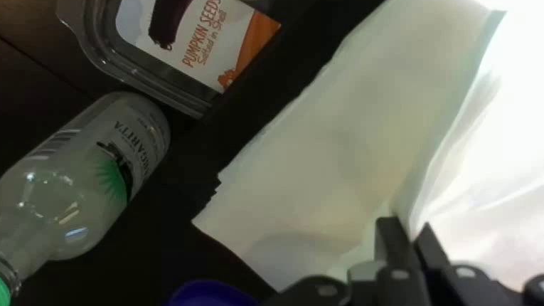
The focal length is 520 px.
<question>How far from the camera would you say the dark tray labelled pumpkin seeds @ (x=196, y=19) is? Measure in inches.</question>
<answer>11.0 in</answer>
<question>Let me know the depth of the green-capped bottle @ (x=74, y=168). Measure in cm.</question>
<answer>22.7 cm</answer>
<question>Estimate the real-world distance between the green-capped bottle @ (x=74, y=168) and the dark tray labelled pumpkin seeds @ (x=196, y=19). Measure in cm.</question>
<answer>10.2 cm</answer>
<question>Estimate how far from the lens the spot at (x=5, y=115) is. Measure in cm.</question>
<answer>32.6 cm</answer>
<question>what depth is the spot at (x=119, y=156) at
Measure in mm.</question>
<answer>251 mm</answer>
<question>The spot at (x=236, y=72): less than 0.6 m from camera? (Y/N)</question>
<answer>Y</answer>
